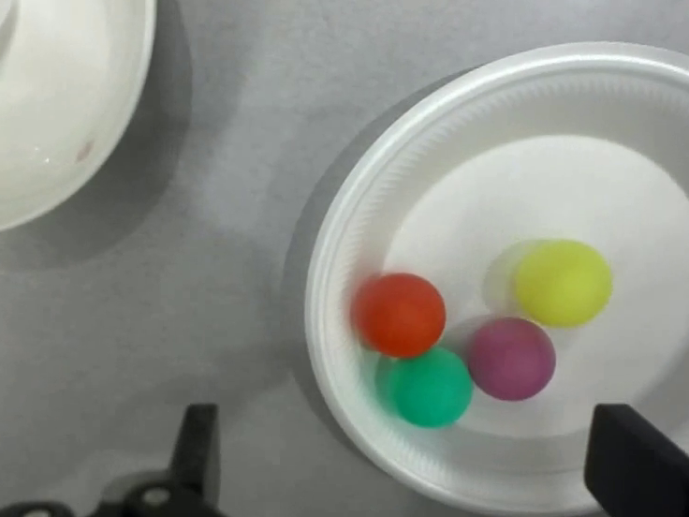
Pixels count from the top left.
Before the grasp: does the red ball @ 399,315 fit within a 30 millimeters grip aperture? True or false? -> False.
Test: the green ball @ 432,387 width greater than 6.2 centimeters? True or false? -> False.
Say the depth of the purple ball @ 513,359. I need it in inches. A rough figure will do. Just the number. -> 12
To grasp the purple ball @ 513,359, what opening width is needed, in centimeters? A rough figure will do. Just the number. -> 4
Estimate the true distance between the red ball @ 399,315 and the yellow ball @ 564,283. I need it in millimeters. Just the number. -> 74
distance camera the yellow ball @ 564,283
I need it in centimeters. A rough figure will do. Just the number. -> 30
